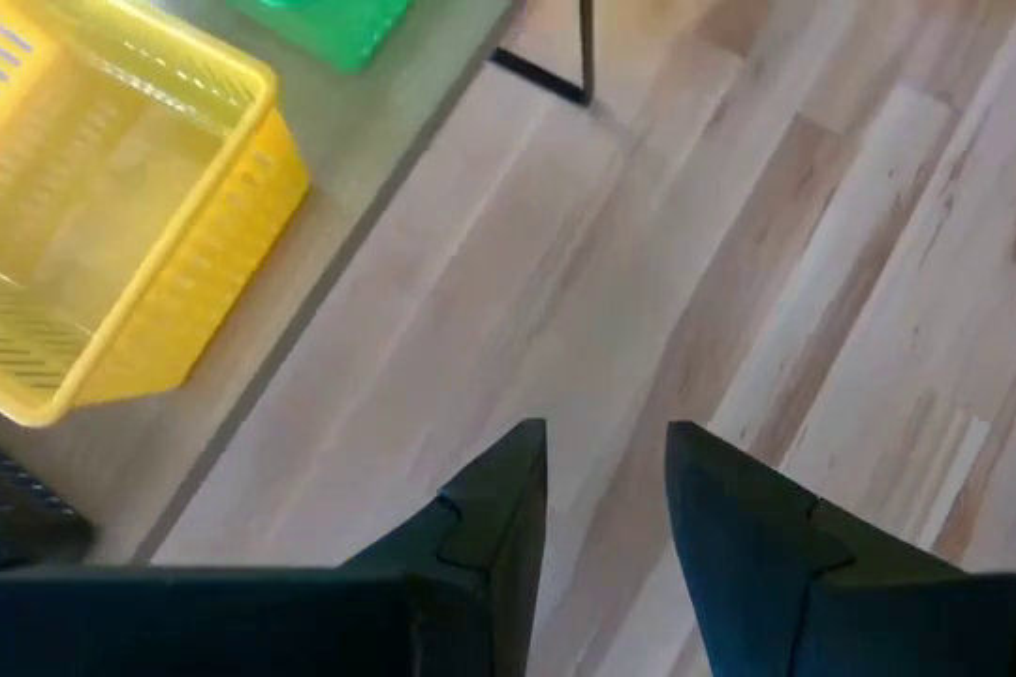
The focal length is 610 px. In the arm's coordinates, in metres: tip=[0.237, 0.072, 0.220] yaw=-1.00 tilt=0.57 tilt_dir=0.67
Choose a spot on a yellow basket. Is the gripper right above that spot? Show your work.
Yellow basket: pixel (132, 179)
Going straight down, the gripper lands at: (610, 471)
Gap right in the picture ≈ -0.180 m
Gap up in the picture ≈ 0.106 m
Picture right, in the arm's axes = (cos(yaw), sin(yaw)) = (cos(-1.00), sin(-1.00)) = (0.540, -0.841)
Picture up, in the arm's axes = (-sin(yaw), cos(yaw)) = (0.841, 0.540)
Move = gap right · picture right + gap up · picture up = -0.180 · (0.540, -0.841) + 0.106 · (0.841, 0.540) = (-0.008, 0.209) m
New position = tip + move = (0.237, 0.072) + (-0.008, 0.209) = (0.229, 0.281) m
Length of the move = √((-0.008)² + 0.209²) = 0.209 m
Lined up (within 0.02 m)? 0.209 ≥ 0.02, so no
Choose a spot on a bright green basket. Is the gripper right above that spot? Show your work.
Bright green basket: pixel (324, 36)
Going straight down, the gripper lands at: (610, 471)
Gap right in the picture ≈ -0.101 m
Gap up in the picture ≈ 0.153 m
Picture right, in the arm's axes = (cos(yaw), sin(yaw)) = (cos(-1.00), sin(-1.00)) = (0.540, -0.841)
Picture up, in the arm's axes = (-sin(yaw), cos(yaw)) = (0.841, 0.540)
Move = gap right · picture right + gap up · picture up = -0.101 · (0.540, -0.841) + 0.153 · (0.841, 0.540) = (0.074, 0.168) m
New position = tip + move = (0.237, 0.072) + (0.074, 0.168) = (0.311, 0.240) m
Length of the move = √(0.074² + 0.168²) = 0.184 m
Lined up (within 0.02 m)? 0.184 ≥ 0.02, so no
